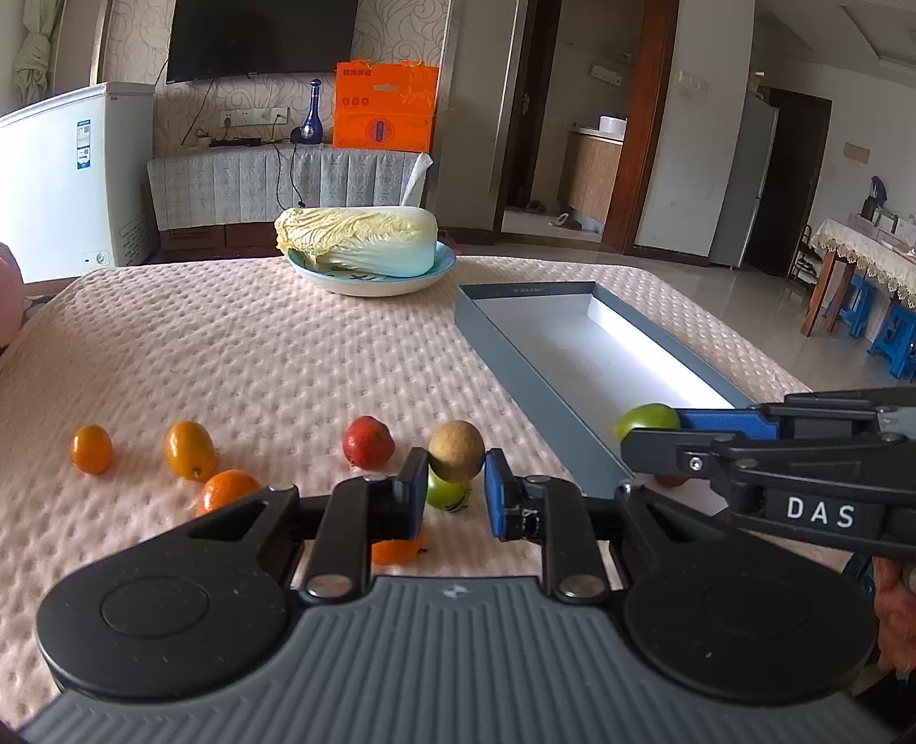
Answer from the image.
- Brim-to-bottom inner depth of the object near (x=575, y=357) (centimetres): 3.9
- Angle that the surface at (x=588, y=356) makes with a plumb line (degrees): 90
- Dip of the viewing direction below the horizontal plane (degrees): 33
